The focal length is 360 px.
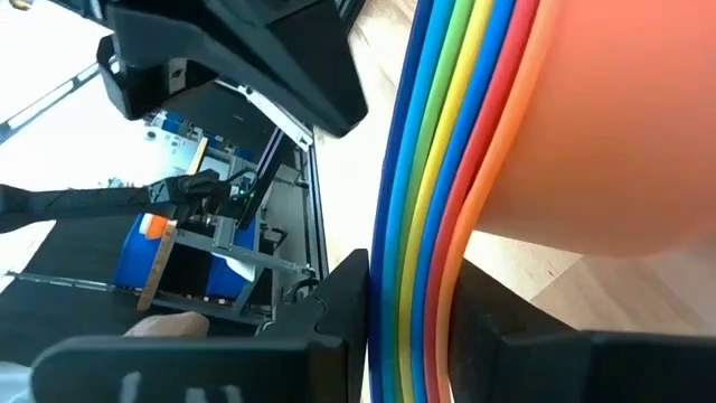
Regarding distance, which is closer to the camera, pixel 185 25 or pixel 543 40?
pixel 543 40

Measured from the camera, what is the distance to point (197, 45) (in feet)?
0.331

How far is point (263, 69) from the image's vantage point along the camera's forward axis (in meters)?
0.106

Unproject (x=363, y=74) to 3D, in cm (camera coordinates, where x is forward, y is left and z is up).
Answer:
(31.4, -0.1, 11.3)

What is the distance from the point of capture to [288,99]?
0.111 metres

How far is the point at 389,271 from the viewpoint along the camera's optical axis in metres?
0.081

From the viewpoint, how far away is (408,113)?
2.81 inches

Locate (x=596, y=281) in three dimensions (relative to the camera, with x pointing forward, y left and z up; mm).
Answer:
(109, -71, -23)

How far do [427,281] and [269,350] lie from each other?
51mm

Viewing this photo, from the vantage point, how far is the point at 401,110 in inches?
2.87

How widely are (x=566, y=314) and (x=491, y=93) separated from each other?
0.276ft

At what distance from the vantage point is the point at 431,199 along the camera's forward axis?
0.074 m

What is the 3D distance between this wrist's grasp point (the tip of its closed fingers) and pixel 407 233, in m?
0.033

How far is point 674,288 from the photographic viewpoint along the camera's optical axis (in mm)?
93

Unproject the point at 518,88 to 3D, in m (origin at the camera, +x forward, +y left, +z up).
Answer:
(0.064, -0.027, 0.020)

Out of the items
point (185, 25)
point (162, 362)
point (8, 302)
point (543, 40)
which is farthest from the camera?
point (8, 302)

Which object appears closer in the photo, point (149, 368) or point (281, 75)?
point (149, 368)

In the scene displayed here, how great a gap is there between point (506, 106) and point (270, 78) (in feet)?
0.230

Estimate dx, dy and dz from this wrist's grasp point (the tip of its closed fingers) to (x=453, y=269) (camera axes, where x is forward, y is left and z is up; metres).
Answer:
(-0.031, -0.009, 0.005)

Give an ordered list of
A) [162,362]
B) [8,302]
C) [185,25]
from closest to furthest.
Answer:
[162,362]
[185,25]
[8,302]

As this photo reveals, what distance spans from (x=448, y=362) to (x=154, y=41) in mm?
116

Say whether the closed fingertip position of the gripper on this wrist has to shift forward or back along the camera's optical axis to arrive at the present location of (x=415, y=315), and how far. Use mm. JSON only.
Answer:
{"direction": "back", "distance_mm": 26}

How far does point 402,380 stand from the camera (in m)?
0.088

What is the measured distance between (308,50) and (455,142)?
0.197 ft

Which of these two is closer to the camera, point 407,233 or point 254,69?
point 407,233

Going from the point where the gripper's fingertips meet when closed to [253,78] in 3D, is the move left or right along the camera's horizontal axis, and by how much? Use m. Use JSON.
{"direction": "left", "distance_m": 0.043}
